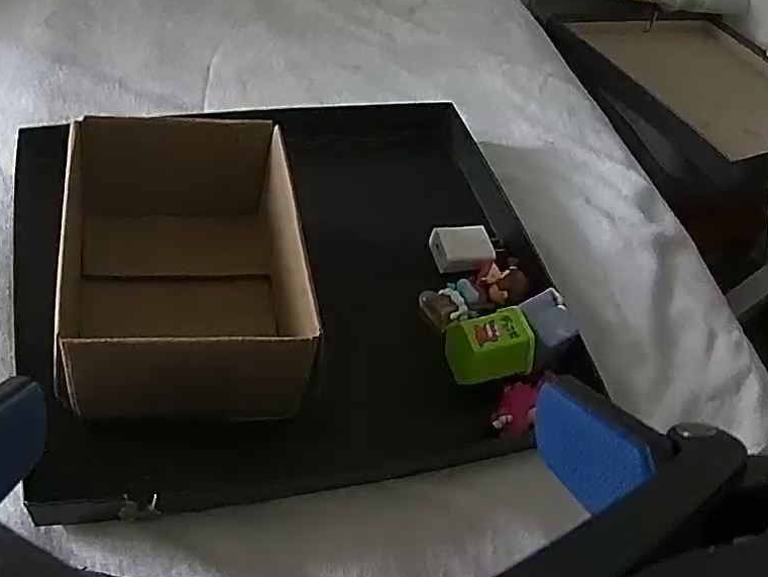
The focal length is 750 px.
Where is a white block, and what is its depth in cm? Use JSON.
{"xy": [460, 249], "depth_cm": 57.9}
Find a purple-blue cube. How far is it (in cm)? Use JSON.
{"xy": [551, 322], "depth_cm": 51.3}
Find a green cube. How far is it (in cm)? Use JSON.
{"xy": [490, 350], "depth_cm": 48.4}
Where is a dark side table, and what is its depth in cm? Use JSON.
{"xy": [687, 85], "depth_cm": 88.8}
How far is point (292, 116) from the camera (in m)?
0.657
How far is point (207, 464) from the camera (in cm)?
43.5
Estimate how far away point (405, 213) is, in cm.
62.1
